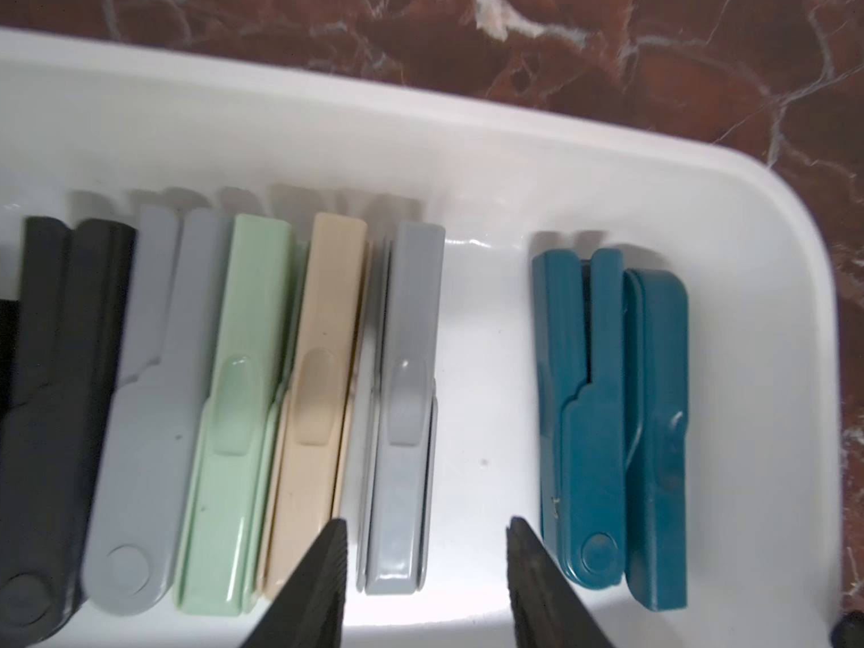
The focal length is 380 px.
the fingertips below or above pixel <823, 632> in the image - Above.
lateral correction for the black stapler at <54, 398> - Left.
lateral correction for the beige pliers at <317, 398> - Left.
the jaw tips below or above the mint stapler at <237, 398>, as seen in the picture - Below.
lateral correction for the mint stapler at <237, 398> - Left.
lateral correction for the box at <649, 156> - Right.
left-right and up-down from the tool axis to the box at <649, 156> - Right: 3.2 in and up: 3.0 in.
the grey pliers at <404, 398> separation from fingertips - 2.3 in.
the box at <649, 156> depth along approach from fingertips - 3.5 in.
